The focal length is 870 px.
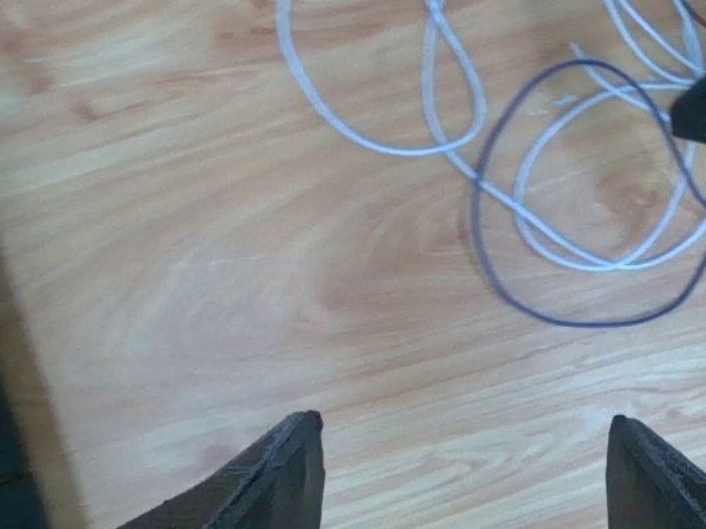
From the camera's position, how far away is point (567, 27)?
1.155ft

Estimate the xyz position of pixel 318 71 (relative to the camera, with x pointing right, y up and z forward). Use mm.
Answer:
(-12, 75, 351)

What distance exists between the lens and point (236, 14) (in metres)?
0.351

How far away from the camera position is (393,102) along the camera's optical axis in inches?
13.82

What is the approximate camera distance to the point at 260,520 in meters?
0.103

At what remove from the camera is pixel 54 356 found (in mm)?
348

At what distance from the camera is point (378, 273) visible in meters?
0.350

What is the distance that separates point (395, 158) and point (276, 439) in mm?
234

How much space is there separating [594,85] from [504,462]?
6.27 inches

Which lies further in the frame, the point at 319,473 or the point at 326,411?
the point at 326,411

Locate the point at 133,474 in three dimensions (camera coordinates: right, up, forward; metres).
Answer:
(-0.084, -0.082, 0.347)

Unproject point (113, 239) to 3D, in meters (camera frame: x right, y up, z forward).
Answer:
(-0.090, 0.009, 0.349)

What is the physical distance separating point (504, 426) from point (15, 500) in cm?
18.2

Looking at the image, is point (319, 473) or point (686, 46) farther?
point (686, 46)

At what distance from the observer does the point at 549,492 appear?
348 mm

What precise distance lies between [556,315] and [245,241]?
128 millimetres

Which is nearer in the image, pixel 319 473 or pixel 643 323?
pixel 319 473

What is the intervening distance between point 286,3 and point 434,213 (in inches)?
3.91

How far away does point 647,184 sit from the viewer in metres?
0.351

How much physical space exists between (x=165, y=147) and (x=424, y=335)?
0.405 feet

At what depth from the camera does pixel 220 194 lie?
0.350 meters
